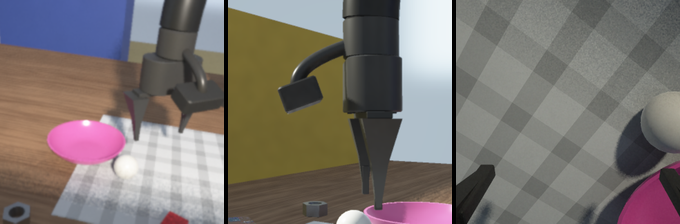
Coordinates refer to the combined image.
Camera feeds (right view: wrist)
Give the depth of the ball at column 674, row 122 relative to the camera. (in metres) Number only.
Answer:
0.118
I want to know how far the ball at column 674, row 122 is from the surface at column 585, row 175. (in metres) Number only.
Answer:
0.089
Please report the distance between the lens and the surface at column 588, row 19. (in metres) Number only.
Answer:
0.137
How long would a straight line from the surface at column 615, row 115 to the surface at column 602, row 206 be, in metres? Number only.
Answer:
0.087
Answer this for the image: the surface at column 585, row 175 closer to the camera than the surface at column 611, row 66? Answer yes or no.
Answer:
No.
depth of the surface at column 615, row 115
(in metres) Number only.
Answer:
0.158
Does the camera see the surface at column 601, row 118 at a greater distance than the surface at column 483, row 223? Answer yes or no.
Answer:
No.
